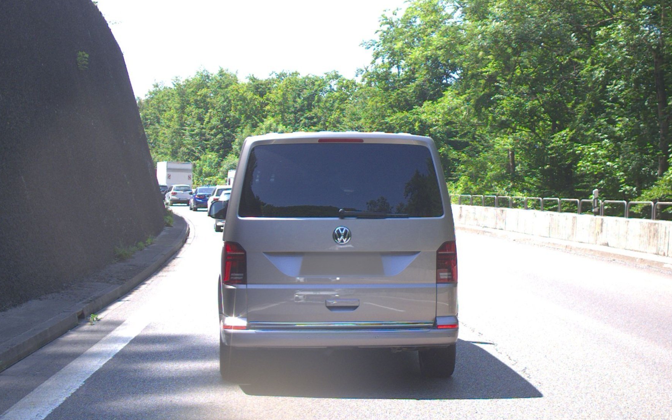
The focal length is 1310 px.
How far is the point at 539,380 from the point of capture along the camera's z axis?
10711mm

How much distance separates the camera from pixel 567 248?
3292 centimetres

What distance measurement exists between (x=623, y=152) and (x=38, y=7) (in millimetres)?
26228

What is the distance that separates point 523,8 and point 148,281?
120 ft

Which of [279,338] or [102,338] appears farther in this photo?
[102,338]

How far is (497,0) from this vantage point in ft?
182

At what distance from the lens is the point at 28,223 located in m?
16.4

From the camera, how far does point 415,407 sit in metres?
9.19

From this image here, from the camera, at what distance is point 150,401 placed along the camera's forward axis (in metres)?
9.54

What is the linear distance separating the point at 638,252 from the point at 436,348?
19.9 m

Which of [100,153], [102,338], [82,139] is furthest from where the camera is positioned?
[100,153]

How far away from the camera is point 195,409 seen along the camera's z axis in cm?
926

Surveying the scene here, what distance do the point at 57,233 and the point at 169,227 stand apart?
63.9ft

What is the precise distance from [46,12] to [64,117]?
2284 millimetres

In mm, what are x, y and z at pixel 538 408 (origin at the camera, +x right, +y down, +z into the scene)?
(1439, 1403, 9288)

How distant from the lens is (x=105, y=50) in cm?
3207

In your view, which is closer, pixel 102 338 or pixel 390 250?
pixel 390 250

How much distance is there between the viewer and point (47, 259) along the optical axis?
666 inches

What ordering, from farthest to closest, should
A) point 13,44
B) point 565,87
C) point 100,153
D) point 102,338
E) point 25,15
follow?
point 565,87 > point 100,153 > point 25,15 > point 13,44 > point 102,338

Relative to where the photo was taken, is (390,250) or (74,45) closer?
(390,250)

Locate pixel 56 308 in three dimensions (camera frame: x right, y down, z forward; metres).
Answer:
(-3.31, 1.15, 15.45)

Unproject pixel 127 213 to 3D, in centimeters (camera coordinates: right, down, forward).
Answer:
(-419, 8, 2629)

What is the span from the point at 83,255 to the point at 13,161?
10.2 ft
